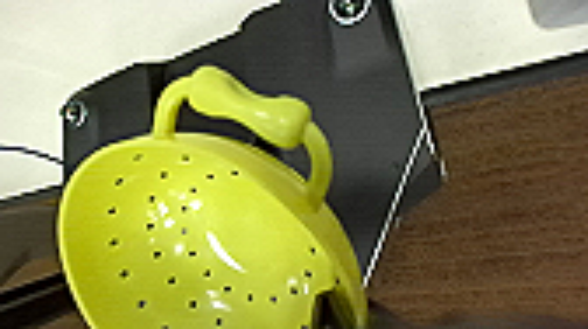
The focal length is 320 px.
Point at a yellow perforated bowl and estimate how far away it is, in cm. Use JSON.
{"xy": [204, 246], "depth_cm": 16.0}
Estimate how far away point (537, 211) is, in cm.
67.0
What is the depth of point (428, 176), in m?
0.419
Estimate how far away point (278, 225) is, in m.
0.150
